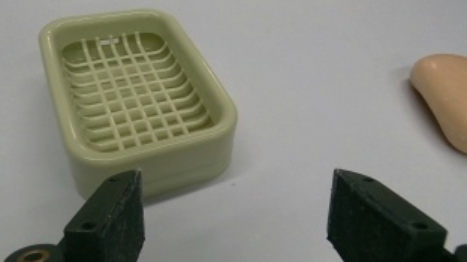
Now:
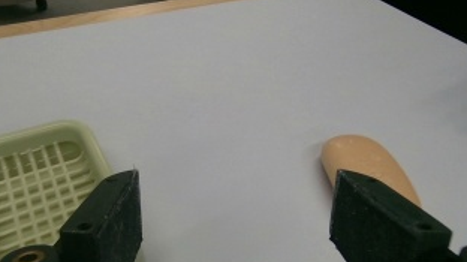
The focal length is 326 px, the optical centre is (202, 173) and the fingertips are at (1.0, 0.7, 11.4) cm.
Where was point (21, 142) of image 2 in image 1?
[104, 27]
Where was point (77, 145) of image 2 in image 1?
[160, 39]
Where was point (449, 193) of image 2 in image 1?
out of view
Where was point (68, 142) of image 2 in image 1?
[150, 34]
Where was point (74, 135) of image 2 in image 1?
[157, 27]
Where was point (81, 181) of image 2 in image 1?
[170, 80]
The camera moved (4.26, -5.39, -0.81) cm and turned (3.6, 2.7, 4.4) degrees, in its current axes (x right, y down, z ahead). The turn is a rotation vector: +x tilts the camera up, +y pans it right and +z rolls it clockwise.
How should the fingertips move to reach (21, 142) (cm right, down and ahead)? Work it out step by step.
In image 1: (104, 27)
Lens distortion: small
Without the rotation = (104, 27) rotated by (-3.6, -2.7, -4.4) degrees = (80, 57)
Shift in y = 57 - 142 = -85 px
Pixels from centre = 57 - 173 = -116 px
Depth = (focal length * move down - pixels from centre * move ahead) / shift = (326 * (-5.39) - (-116) * (-0.81)) / (-85) = (-1757.14 - 93.96) / (-85) = -1851.1 / (-85) = 21.8 cm
Right of the camera = (x - centre x) * depth / focal length = (21 - 202) * 21.8 / 326 = -12.1 cm
Down from the camera = (y - centre y) * depth / focal length = (142 - 173) * 21.8 / 326 = -2.1 cm
From the fingertips = (right, down, depth) - fingertips = (-12.1, -2.1, 21.8) - (1.0, 0.7, 11.4) = (-13.1, -2.8, 10.4) cm
Between the fingers? no
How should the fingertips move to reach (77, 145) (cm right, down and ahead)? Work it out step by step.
In image 1: (160, 39)
Lens distortion: small
Without the rotation = (160, 39) rotated by (-3.6, -2.7, -4.4) degrees = (136, 66)
Shift in y = 66 - 145 = -79 px
Pixels from centre = 66 - 173 = -107 px
Depth = (focal length * move down - pixels from centre * move ahead) / shift = (326 * (-5.39) - (-107) * (-0.81)) / (-79) = (-1757.14 - 86.67) / (-79) = -1843.81 / (-79) = 23.3 cm
Right of the camera = (x - centre x) * depth / focal length = (77 - 202) * 23.3 / 326 = -8.9 cm
Down from the camera = (y - centre y) * depth / focal length = (145 - 173) * 23.3 / 326 = -2.0 cm
From the fingertips = (right, down, depth) - fingertips = (-8.9, -2.0, 23.3) - (1.0, 0.7, 11.4) = (-9.9, -2.7, 11.9) cm
Between the fingers? no
